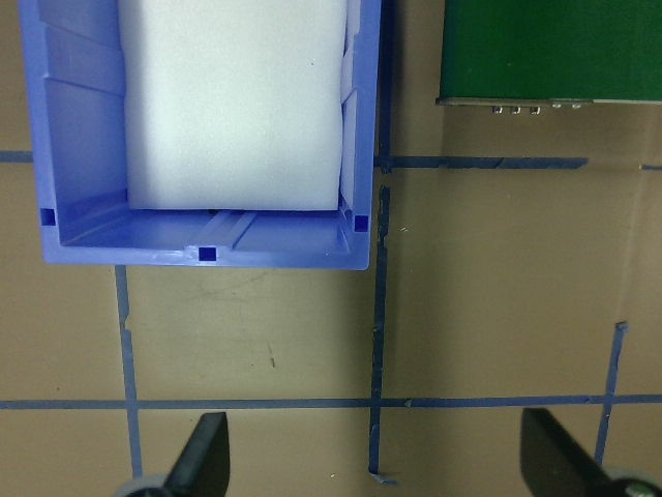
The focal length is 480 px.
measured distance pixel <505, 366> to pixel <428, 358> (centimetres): 7.7
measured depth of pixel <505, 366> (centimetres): 47.3
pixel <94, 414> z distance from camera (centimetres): 47.4
